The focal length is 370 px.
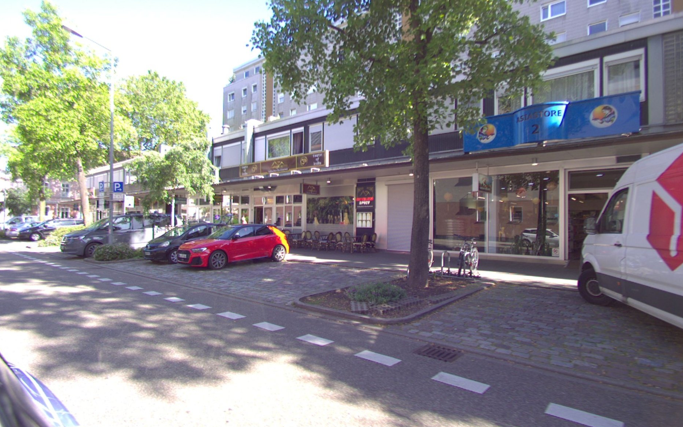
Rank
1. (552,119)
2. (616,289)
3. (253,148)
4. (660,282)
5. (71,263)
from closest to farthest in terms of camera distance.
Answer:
1. (660,282)
2. (616,289)
3. (552,119)
4. (71,263)
5. (253,148)

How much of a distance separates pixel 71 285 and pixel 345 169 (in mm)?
12196

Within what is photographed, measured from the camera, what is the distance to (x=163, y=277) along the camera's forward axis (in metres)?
10.6

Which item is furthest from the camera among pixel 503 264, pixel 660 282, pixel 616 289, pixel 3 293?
pixel 503 264

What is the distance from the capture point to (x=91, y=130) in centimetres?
2267

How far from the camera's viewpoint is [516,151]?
440 inches

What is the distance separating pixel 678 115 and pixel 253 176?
16883mm

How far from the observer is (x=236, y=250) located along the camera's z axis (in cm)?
1229

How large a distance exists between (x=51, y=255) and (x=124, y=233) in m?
4.58

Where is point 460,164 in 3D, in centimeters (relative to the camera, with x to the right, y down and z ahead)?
(435, -172, 1347)

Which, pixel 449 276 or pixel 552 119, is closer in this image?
pixel 449 276

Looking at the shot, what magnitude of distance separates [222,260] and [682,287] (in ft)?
35.8

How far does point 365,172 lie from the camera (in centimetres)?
1551

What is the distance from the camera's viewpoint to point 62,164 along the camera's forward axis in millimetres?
23994

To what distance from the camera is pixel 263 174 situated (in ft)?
62.7

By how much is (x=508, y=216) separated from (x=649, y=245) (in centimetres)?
894

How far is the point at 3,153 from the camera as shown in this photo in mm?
30090

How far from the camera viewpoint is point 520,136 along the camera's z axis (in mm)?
10799

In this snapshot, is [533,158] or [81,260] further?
[81,260]

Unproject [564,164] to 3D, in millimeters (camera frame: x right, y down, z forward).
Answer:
(7329, -1557, 12198)

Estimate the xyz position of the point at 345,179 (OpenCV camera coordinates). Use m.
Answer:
(0.19, -1.62, 17.85)

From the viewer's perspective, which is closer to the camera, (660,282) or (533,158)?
(660,282)

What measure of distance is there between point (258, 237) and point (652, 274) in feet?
35.4
